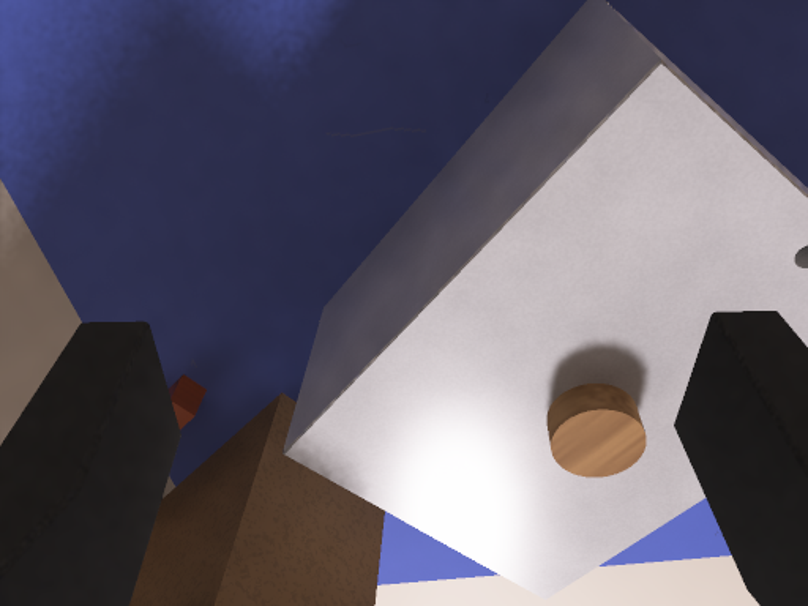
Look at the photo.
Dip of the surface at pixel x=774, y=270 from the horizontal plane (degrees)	0
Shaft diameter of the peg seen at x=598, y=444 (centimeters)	2
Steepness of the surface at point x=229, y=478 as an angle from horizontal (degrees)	90
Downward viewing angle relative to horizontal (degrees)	57
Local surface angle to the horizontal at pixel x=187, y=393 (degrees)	90
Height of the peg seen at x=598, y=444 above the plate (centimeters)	1
